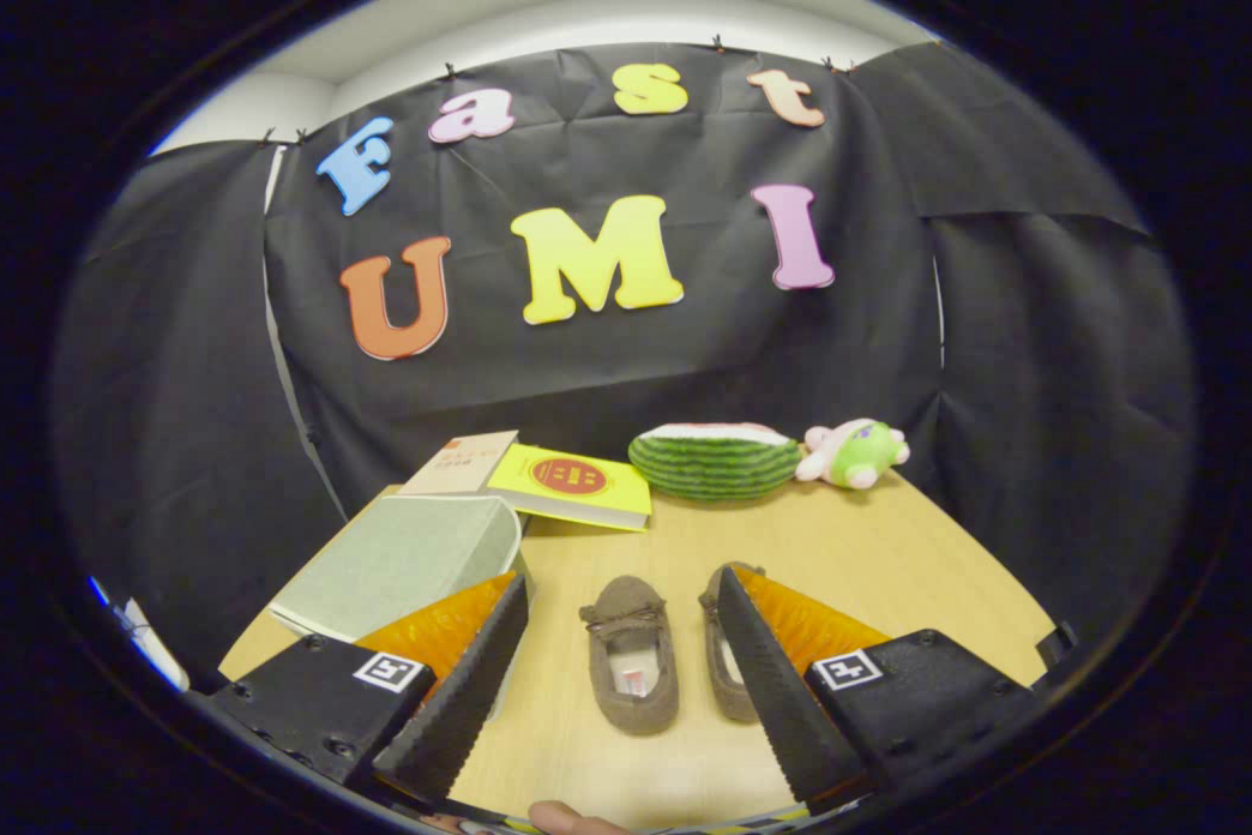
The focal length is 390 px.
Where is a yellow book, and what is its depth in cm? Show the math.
Position in the image: (565, 486)
Edge pixels: (493, 472), (650, 501)
Span in pixels = √((650 − 493)² + (501 − 472)²) = 160 px
True span ≈ 27.0 cm
Distance = focal length × true span / span in pixels = 390 × 27.0 / 160 = 65.8 cm
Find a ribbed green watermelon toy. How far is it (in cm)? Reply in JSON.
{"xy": [709, 462], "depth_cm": 61.8}
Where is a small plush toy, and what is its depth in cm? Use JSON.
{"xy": [864, 446], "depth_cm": 52.7}
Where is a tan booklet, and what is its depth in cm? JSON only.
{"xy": [458, 470], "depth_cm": 65.8}
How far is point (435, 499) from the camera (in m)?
0.440
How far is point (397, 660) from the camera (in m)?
0.066
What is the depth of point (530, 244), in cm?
80.5
